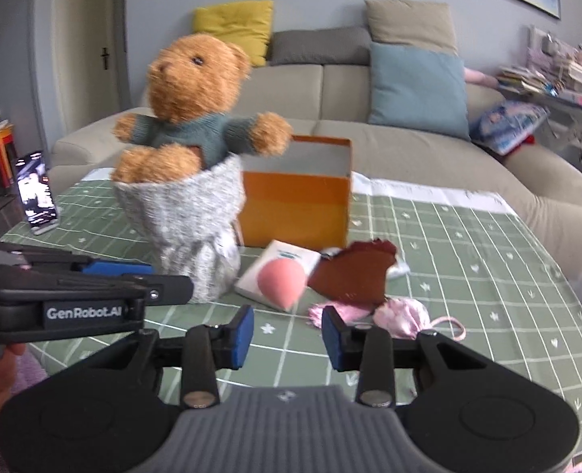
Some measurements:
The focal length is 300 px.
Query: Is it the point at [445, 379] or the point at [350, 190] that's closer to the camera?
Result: It looks like the point at [445, 379] is nearer.
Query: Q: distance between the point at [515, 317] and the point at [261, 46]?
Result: That's roughly 146.3 centimeters.
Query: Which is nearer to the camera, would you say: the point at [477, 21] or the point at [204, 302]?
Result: It's the point at [204, 302].
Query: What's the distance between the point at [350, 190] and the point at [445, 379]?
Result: Around 31.6 centimeters, point to point.
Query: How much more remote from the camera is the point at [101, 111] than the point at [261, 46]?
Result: It's 118.5 centimeters farther away.
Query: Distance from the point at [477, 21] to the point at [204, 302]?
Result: The distance is about 174.3 centimeters.
